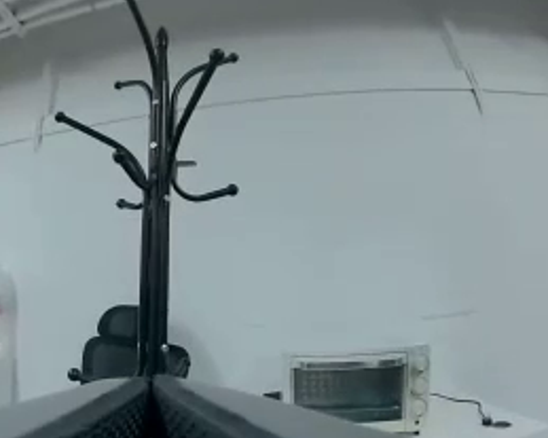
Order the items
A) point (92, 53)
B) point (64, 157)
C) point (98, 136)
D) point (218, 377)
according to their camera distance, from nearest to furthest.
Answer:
point (98, 136) → point (218, 377) → point (64, 157) → point (92, 53)

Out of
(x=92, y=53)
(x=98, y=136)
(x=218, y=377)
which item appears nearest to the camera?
(x=98, y=136)

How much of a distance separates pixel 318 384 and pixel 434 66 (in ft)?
5.657

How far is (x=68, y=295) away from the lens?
1379 mm

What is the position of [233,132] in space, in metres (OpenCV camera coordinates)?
(-0.189, -0.441, 1.612)

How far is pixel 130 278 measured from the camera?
1.418m

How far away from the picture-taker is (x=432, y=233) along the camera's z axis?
1.511 metres

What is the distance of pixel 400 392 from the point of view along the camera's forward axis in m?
0.899

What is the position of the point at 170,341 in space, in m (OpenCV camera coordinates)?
(-0.446, 0.570, 1.361)

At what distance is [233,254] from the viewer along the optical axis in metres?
1.466

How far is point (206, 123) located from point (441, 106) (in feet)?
4.037

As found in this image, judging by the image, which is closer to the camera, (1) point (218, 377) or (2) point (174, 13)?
(1) point (218, 377)

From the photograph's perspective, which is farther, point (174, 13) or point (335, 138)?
point (174, 13)

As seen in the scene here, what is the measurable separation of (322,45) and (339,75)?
22.7 cm

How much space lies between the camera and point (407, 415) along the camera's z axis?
0.887 metres

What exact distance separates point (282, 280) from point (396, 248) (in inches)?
20.81

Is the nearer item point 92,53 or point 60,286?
point 60,286

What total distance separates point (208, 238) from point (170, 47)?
122.6 cm

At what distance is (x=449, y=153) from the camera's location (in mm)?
1609

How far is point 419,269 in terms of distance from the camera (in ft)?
4.832

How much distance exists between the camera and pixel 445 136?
163.2cm

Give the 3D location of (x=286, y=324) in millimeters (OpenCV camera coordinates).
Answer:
(68, 456, 1404)

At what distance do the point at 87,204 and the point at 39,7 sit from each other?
4.072 ft
